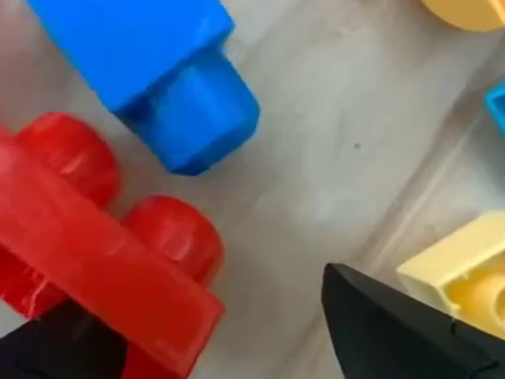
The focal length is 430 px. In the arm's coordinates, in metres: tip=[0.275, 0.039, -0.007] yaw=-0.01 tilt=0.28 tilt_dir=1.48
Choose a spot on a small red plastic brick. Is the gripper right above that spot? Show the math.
Small red plastic brick: pixel (63, 249)
Spot straight below the gripper: (228, 273)
Error right in the picture ~ -0.033 m
Error up in the picture ~ 0.014 m
Picture right, in the arm's axes = (cos(yaw), sin(yaw)) = (cos(-0.01), sin(-0.01)) = (1.000, -0.010)
Picture up, in the arm's axes = (-sin(yaw), cos(yaw)) = (0.010, 1.000)
Move = error right * picture right + error up * picture up = -0.033 * (1.000, -0.010) + 0.014 * (0.010, 1.000) = (-0.033, 0.014) m
New position = tip + move = (0.275, 0.039) + (-0.033, 0.014) = (0.242, 0.053) m
Length of the move = sqrt((-0.033)**2 + 0.014**2) = 0.036 m
Lined up (within 0.02 m)? 0.036 >= 0.02, so no
